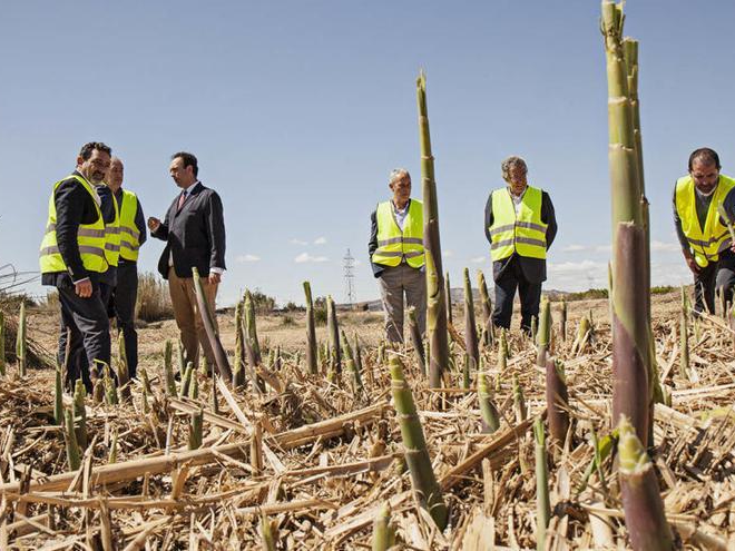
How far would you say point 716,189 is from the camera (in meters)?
5.34

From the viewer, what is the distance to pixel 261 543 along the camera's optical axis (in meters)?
1.62

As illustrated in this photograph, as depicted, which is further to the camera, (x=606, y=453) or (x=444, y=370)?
(x=444, y=370)

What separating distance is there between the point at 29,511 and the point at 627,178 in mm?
1915

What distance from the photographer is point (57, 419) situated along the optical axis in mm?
2307

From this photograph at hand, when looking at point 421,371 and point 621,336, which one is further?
point 421,371

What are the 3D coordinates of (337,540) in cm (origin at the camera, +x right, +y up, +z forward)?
(-7, -67, 157)

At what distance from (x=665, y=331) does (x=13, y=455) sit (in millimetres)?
3365

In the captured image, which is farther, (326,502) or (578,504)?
(326,502)

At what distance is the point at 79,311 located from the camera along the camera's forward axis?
14.9 feet

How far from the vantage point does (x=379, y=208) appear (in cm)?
689

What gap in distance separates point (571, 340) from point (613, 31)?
268 cm

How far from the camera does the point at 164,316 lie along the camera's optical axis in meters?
16.2

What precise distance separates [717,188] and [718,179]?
80 mm

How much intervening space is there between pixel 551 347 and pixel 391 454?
123 centimetres

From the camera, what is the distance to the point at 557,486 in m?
1.48

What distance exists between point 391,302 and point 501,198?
5.20ft

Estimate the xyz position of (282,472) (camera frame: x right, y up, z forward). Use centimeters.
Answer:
(-26, -61, 192)

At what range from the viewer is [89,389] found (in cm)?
455

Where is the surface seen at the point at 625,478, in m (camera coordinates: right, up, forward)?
(0.39, -0.31, 0.97)

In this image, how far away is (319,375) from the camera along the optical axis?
3074 millimetres

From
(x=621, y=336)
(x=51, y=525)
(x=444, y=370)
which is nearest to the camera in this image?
(x=621, y=336)

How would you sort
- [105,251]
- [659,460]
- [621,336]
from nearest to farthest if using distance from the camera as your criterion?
[621,336], [659,460], [105,251]
